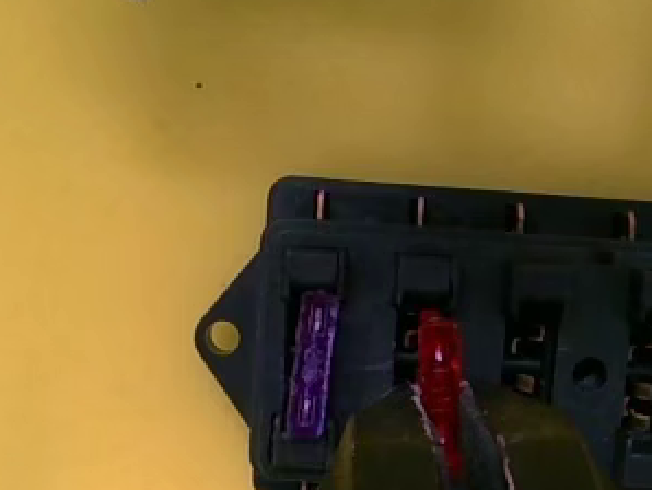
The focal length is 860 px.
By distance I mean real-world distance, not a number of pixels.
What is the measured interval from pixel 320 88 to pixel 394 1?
0.018 m

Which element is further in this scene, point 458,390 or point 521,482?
point 458,390

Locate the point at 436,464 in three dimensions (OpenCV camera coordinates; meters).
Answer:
(0.010, 0.019, 0.073)

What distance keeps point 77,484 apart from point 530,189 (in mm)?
85

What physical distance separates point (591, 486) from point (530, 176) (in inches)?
2.86

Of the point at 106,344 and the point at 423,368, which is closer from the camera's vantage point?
the point at 423,368

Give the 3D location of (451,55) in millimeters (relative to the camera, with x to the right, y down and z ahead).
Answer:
(20, -30, 136)

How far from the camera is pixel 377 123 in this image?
135 mm

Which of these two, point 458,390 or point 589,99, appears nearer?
point 458,390

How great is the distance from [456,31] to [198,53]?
0.040 metres

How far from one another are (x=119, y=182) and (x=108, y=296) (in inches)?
0.70

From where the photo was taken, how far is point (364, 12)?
136mm

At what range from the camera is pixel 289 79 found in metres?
0.135

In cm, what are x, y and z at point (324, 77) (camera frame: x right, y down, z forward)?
(0.0, -2.6, 13.6)

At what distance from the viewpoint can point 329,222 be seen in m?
0.118

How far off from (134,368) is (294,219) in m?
0.037

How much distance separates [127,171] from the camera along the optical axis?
134mm

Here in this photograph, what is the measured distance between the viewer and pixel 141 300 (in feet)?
0.438

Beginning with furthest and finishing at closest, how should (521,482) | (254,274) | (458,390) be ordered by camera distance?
(254,274) → (458,390) → (521,482)

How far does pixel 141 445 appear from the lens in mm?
133

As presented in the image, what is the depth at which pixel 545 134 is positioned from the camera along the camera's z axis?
0.442 ft

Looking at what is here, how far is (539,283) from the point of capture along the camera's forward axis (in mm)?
113

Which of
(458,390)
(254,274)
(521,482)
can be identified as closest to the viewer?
(521,482)
